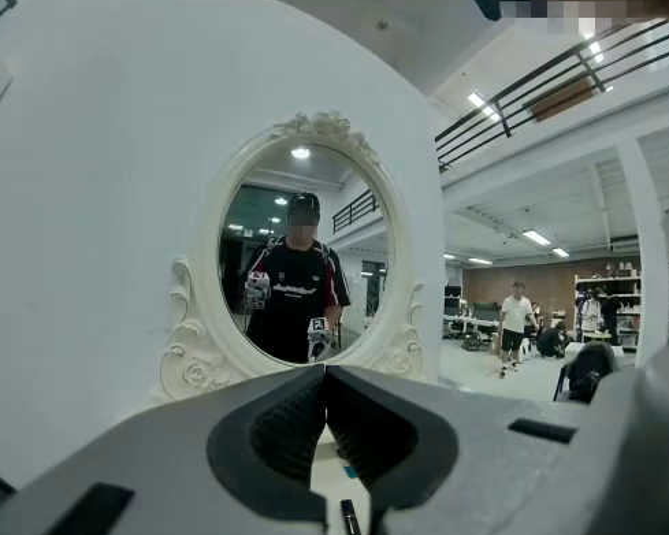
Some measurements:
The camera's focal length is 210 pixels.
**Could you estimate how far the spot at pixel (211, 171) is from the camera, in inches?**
15.1

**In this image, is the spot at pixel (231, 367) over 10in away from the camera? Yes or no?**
yes

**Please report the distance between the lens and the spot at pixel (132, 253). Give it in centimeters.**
32.7

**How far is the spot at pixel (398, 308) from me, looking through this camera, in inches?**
21.4

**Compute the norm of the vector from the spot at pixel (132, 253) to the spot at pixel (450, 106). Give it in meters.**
6.052

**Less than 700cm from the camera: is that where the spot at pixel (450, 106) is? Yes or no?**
yes

